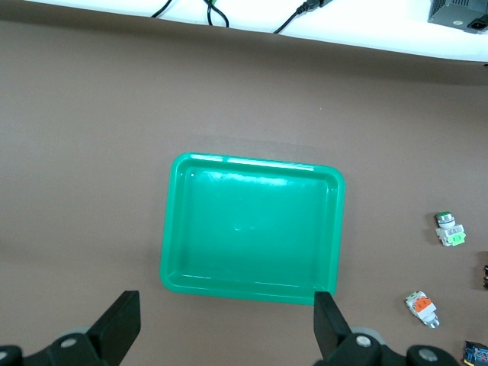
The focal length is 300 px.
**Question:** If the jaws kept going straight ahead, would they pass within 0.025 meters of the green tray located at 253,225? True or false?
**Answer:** false

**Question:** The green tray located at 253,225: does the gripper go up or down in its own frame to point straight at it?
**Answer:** down

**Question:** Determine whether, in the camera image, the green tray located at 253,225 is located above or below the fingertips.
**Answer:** above

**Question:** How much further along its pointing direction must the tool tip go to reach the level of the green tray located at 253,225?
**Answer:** 0.42 meters

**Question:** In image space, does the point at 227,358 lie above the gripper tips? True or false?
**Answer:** false

